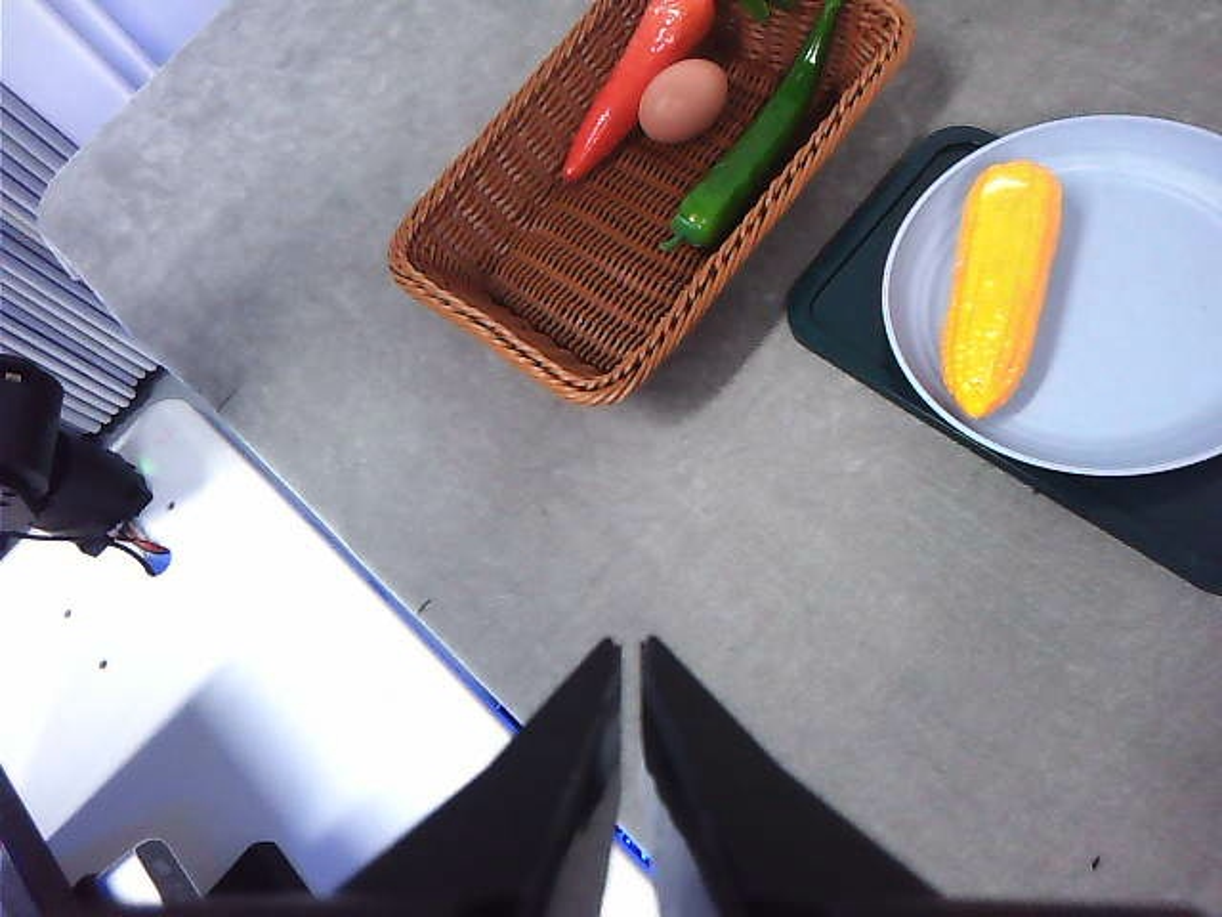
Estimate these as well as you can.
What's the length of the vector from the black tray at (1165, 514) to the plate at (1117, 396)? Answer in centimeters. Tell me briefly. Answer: 6.1 cm or so.
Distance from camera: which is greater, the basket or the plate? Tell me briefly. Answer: The basket is the more distant one.
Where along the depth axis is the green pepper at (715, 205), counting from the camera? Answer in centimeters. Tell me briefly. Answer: About 47.8 cm.
